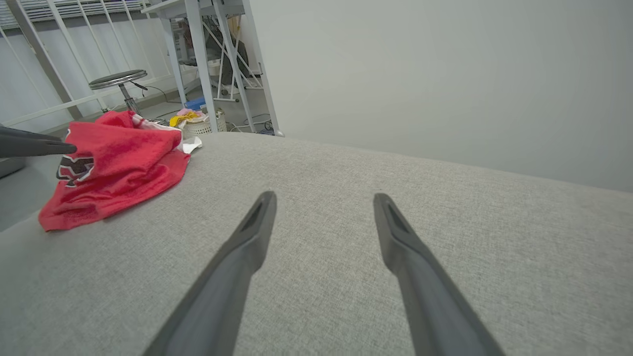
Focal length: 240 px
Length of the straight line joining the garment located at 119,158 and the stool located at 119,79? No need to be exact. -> 1.5 meters
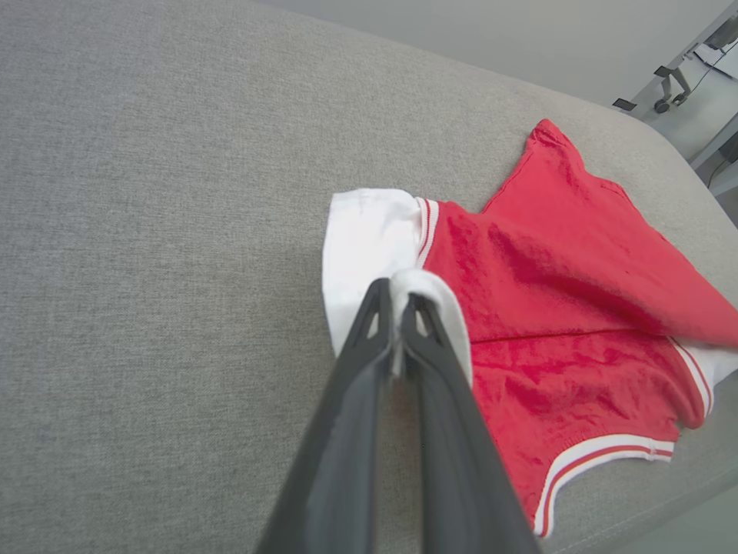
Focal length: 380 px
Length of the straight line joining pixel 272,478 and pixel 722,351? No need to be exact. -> 0.4 meters
